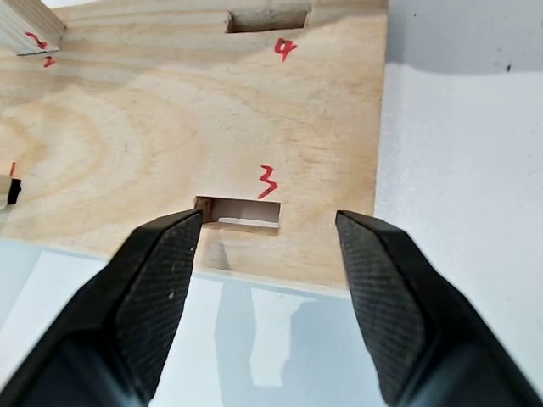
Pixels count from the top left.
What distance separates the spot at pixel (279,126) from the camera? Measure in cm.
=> That's 11.6 centimetres.
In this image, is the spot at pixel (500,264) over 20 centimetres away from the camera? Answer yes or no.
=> no
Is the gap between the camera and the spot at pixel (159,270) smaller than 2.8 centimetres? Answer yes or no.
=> no
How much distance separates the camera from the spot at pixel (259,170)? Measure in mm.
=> 113 millimetres.
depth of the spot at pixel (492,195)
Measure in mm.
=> I'd say 120 millimetres.
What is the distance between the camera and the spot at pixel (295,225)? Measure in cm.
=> Roughly 10.5 centimetres from the viewpoint.
